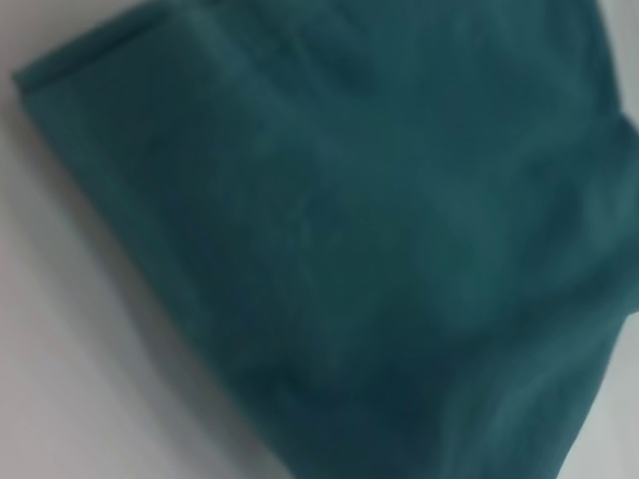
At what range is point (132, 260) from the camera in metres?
0.199

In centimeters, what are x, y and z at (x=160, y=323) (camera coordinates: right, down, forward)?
(-4.1, 2.2, 20.3)

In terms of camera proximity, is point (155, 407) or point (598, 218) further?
point (598, 218)

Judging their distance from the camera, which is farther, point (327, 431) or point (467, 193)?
point (467, 193)

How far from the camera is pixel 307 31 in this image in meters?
0.231

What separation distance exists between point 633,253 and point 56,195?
231 millimetres

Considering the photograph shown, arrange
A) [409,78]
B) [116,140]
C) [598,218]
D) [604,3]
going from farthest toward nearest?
[604,3], [598,218], [409,78], [116,140]

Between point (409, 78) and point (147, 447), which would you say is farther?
point (409, 78)

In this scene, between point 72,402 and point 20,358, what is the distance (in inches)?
0.64

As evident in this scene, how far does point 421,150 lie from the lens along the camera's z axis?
252 millimetres

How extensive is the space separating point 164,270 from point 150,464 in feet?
0.159

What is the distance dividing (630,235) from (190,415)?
0.203m

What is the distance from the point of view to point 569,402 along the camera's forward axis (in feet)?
0.949

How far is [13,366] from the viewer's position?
0.173 metres

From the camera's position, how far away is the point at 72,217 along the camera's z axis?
0.189 meters

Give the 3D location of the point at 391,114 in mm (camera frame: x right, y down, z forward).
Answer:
(23, -39, 247)

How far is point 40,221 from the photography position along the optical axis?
0.599 feet

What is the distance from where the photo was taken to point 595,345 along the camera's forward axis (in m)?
0.303

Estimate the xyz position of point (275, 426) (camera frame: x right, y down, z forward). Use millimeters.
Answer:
(-11, 49, 204)

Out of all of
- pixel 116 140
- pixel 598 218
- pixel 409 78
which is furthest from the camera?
pixel 598 218

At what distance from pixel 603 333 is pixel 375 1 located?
155 millimetres

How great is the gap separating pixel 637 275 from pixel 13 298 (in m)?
0.241

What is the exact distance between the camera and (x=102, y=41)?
182mm
